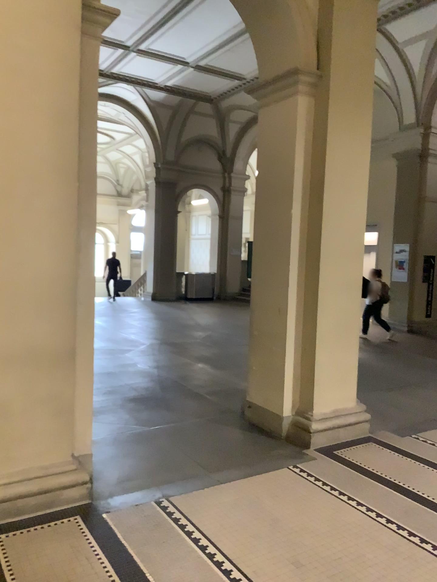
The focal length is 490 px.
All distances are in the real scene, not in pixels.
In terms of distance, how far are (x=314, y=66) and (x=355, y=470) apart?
11.0ft

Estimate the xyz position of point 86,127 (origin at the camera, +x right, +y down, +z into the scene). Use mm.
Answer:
(-860, -1033, 3188)

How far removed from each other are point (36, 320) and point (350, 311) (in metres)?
2.71

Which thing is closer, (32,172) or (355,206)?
(32,172)

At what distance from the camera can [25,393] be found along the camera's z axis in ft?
9.75

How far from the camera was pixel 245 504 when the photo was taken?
3113 mm

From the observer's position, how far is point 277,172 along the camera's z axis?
4441 mm

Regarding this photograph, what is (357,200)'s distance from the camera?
4406 millimetres

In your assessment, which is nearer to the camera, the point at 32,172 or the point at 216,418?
the point at 32,172

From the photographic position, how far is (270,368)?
4.59m

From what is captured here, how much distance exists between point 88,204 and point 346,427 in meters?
2.96

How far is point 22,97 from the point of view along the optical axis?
2.85m

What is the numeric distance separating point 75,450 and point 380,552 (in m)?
2.00

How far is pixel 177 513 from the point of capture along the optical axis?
2.96 metres

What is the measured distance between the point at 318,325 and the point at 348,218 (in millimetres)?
988

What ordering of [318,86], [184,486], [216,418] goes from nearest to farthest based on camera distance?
[184,486] → [318,86] → [216,418]

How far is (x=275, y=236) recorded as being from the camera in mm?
4484

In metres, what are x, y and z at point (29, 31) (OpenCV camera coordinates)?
(-1.10, -1.48, 2.84)

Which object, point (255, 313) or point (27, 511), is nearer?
point (27, 511)

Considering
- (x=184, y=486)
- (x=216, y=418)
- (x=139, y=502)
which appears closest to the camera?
(x=139, y=502)

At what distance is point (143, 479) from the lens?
343 centimetres

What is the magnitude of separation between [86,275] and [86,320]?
1.04 feet

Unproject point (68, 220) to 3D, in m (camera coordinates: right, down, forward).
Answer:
(-0.96, -0.41, 3.13)
